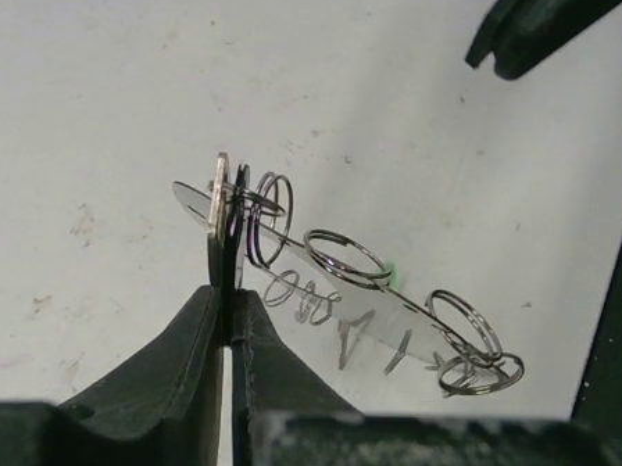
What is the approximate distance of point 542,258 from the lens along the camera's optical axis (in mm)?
377

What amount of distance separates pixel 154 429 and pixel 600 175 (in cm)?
38.8

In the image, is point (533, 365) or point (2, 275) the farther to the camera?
point (2, 275)

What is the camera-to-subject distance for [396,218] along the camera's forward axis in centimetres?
40.4

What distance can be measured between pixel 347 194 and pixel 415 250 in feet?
0.20

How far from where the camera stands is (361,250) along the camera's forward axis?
1.295 feet

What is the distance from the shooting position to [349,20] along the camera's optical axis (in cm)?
47.8

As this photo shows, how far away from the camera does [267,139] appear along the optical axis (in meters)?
0.45

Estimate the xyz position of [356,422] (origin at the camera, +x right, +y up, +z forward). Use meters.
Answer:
(0.002, -0.010, 0.034)

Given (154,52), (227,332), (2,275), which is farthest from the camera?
(154,52)

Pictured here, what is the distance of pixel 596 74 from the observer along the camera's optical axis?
0.42 meters

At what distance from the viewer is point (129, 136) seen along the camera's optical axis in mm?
474

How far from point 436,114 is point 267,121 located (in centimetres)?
12.3

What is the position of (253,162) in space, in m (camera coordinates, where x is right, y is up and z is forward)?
(-0.043, 0.052, 0.442)

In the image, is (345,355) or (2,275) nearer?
(345,355)

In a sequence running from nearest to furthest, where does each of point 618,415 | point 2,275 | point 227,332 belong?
point 227,332 < point 618,415 < point 2,275

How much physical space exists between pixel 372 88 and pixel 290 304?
0.569 ft

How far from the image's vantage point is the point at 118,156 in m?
0.47

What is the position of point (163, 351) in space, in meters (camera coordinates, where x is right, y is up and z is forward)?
(-0.025, -0.020, 0.099)

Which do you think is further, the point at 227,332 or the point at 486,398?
the point at 486,398

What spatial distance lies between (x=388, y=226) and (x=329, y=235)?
39 mm

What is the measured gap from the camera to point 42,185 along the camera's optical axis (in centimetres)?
47.1

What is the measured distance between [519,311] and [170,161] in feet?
0.88
